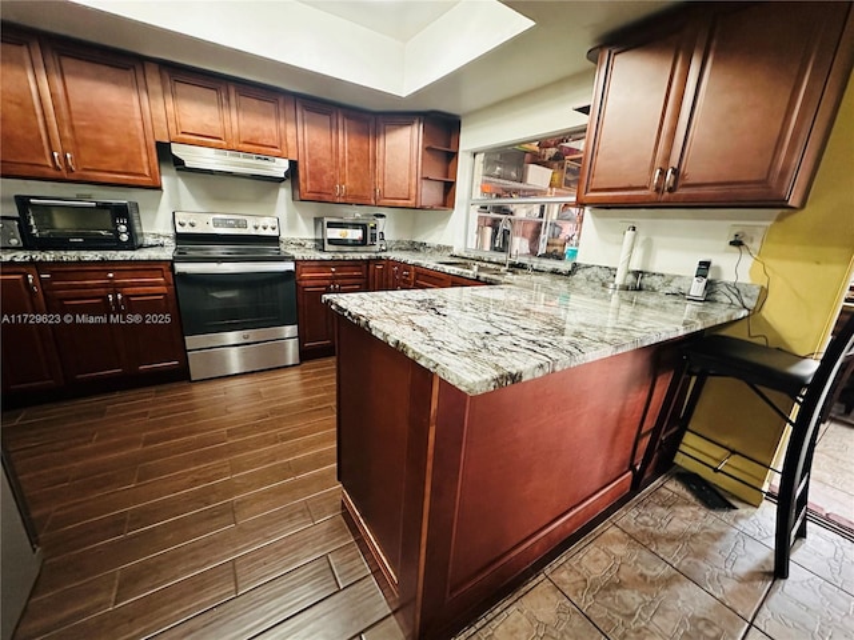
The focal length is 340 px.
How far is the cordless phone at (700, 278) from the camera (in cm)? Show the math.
Edges: (706, 259), (694, 301)
Physical size parallel to the image plane ≈ 21.9 cm
Apparent size = √((706 − 694)² + (301 − 259)²) = 44 px
Depth = focal length × physical size / apparent size = 340 × 21.9 / 44 = 169.2 cm
